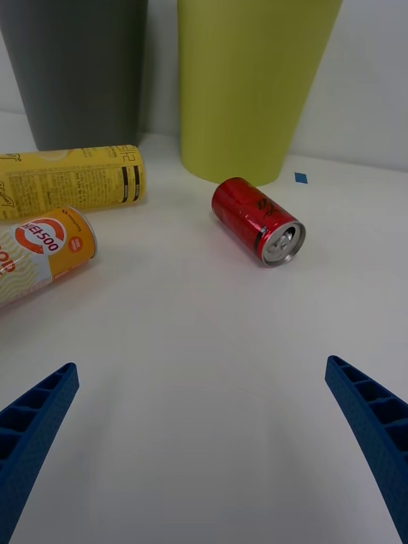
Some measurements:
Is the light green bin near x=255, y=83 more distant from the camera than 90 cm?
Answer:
No
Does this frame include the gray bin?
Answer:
Yes
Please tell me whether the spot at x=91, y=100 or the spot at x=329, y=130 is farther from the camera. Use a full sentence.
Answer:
Between the spot at x=91, y=100 and the spot at x=329, y=130, the one lying at greater depth is the spot at x=329, y=130.
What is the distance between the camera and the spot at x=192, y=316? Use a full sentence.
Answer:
The distance from the camera to the spot at x=192, y=316 is 28.0 cm.
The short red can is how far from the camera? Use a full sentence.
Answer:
From where the picture was taken, the short red can is about 32.4 cm away.
